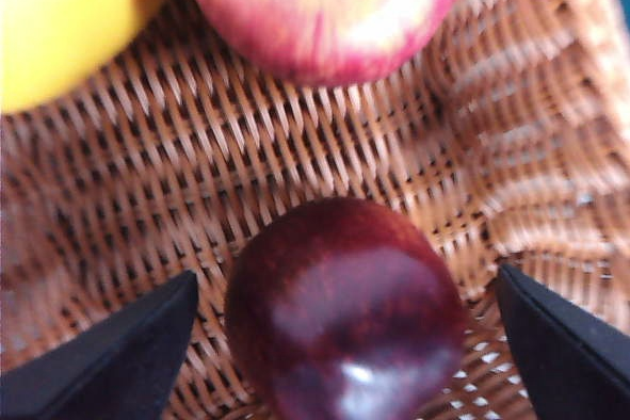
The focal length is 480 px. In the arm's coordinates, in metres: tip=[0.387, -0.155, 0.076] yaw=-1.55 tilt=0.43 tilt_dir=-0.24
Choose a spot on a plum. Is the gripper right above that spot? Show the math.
Plum: at (346, 309)
Spot straight below the gripper: (353, 281)
Offset right in the image ~ -0.003 m
Offset up in the image ~ -0.004 m
Image right, in the arm's axes = (cos(yaw), sin(yaw)) = (cos(-1.55), sin(-1.55)) = (0.021, -1.000)
Image up, in the arm's axes = (-sin(yaw), cos(yaw)) = (1.000, 0.021)
Move = offset right * image right + offset up * image up = -0.003 * (0.021, -1.000) + (-0.004) * (1.000, 0.021) = (-0.004, 0.003) m
Target = tip + move = (0.387, -0.155) + (-0.004, 0.003) = (0.383, -0.152) m
Length of the move = sqrt((-0.004)**2 + 0.003**2) = 0.005 m
Lined up (within 0.02 m)? 0.005 < 0.02, so yes
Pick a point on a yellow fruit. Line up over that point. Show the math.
Yellow fruit: at (64, 0)
Spot straight below the gripper: (353, 281)
Offset right in the image ~ -0.065 m
Offset up in the image ~ 0.064 m
Image right, in the arm's axes = (cos(yaw), sin(yaw)) = (cos(-1.55), sin(-1.55)) = (0.021, -1.000)
Image up, in the arm's axes = (-sin(yaw), cos(yaw)) = (1.000, 0.021)
Move = offset right * image right + offset up * image up = -0.065 * (0.021, -1.000) + 0.064 * (1.000, 0.021) = (0.063, 0.066) m
Target = tip + move = (0.387, -0.155) + (0.063, 0.066) = (0.450, -0.089) m
Length of the move = sqrt(0.063**2 + 0.066**2) = 0.091 m
Lined up already (within 0.02 m)? 0.091 >= 0.02, so no
